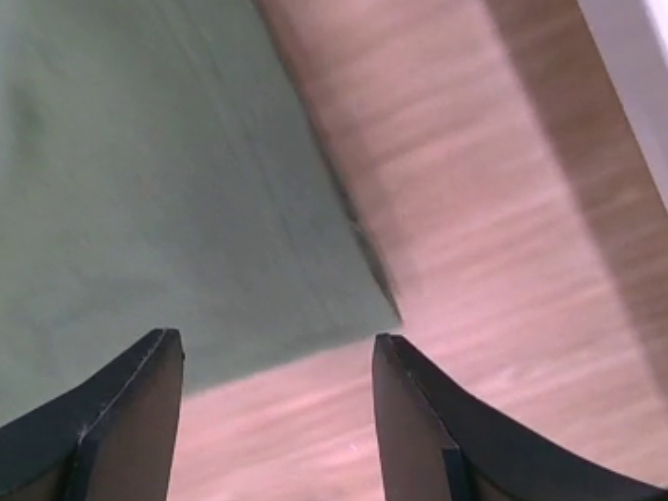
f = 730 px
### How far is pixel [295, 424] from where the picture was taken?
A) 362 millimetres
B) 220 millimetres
B

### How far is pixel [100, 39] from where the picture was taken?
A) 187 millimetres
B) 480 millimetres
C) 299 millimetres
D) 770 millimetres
A

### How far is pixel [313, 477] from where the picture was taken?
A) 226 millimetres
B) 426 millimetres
A

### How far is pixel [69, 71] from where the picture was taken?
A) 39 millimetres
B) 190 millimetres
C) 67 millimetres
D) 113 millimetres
B

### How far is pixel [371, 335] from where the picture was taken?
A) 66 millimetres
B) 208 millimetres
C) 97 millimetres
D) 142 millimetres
B

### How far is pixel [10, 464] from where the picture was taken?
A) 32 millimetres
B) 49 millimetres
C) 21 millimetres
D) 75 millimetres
D

